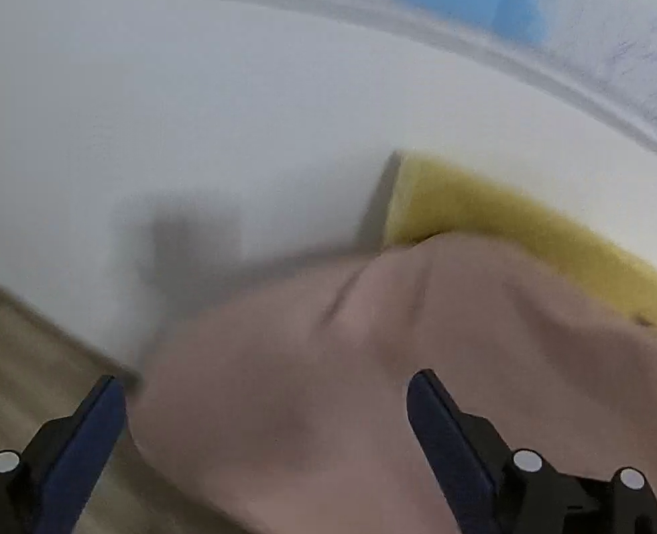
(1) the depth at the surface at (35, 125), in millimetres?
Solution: ~464 millimetres.
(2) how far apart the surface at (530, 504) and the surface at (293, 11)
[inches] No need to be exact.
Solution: ~13 inches.
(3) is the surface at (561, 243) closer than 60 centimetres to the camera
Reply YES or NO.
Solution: YES.
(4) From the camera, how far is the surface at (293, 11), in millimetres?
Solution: ~286 millimetres.
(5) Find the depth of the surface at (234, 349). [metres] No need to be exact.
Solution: ~0.22 metres.
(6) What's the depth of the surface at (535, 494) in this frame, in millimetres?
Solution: ~63 millimetres.
